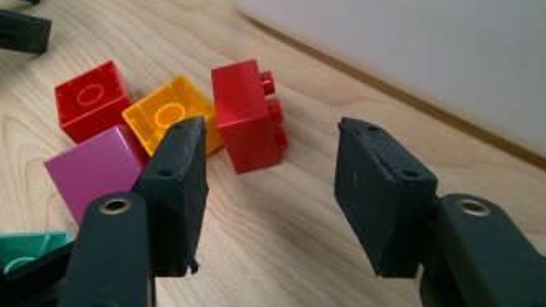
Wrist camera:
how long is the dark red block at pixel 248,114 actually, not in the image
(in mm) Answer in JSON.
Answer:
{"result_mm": 43}
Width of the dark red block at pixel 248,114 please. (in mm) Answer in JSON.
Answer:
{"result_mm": 24}
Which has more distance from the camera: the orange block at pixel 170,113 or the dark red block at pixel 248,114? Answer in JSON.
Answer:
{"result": "orange block"}
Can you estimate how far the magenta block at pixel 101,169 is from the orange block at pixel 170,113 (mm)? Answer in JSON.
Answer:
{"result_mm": 36}
